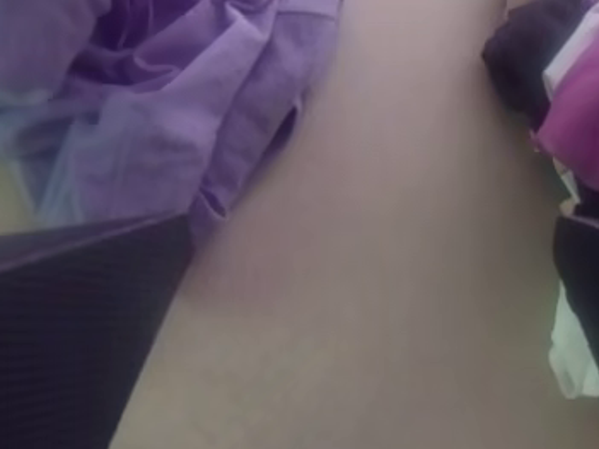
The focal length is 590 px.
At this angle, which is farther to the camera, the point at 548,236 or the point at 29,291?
the point at 548,236

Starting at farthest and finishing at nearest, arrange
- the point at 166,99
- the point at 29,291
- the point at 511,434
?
1. the point at 511,434
2. the point at 166,99
3. the point at 29,291

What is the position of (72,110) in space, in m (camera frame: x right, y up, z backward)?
(-0.124, 0.056, -0.297)

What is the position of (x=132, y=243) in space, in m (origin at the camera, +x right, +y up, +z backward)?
(-0.026, -0.004, -0.091)

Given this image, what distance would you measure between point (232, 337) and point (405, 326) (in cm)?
9.7

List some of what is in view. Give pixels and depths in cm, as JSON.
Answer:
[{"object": "t-shirt", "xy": [156, 50], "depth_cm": 29.3}]

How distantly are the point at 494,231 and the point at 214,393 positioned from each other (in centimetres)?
18.8

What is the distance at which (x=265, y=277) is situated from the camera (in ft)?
1.079

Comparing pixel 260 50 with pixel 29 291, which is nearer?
pixel 29 291

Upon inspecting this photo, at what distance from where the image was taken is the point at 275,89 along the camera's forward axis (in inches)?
11.83

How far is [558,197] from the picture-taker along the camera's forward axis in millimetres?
344

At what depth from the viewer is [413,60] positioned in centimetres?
34.3

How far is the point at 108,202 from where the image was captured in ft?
0.989

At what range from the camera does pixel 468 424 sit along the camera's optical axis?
1.084ft

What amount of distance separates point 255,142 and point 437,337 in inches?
5.98

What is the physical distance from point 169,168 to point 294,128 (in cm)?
7.9

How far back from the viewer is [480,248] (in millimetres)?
338

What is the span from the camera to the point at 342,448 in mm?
325
